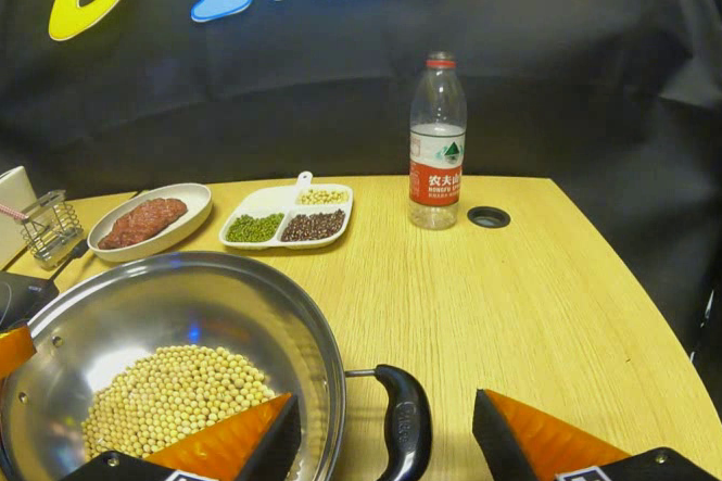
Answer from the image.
the wide steel pot at <213, 300> observed depth = 25.4 centimeters.
the bottle at <440, 101> width across = 5.8 centimeters.
the bottle at <440, 101> distance from lens = 32.7 centimeters.
